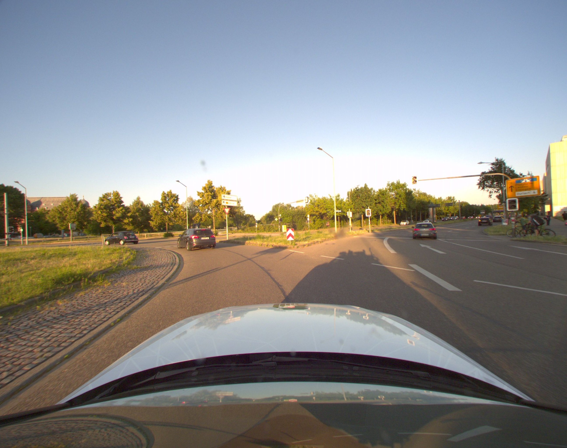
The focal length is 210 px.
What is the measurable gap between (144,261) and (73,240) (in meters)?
53.9

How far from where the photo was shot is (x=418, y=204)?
72.7m

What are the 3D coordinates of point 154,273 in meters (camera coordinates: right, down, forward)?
(-4.23, 1.60, 6.74)

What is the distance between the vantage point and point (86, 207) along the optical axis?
47079mm

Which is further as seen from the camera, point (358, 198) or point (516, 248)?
point (358, 198)

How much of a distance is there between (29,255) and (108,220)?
3591cm

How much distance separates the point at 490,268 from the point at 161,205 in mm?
45331

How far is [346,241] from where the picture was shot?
1750 centimetres

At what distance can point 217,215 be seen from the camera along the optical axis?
3886cm

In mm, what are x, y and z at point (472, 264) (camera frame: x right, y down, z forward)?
(6340, 1394, 7256)

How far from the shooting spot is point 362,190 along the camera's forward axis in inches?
2049

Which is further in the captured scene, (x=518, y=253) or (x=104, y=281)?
(x=518, y=253)

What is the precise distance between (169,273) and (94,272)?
2.01 metres

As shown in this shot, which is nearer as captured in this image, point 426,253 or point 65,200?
point 426,253

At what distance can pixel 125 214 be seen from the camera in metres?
41.5

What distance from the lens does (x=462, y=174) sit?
19.5 m

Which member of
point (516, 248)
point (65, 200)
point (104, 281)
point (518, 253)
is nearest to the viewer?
point (104, 281)

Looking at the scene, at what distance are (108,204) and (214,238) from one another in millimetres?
38666

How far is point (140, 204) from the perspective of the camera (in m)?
49.4

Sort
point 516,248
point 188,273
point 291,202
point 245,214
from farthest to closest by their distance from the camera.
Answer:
1. point 245,214
2. point 291,202
3. point 516,248
4. point 188,273

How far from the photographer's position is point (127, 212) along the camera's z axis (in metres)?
42.9

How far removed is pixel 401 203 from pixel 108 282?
74.4 m

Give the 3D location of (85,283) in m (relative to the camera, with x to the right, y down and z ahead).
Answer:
(-5.22, 1.56, 5.49)
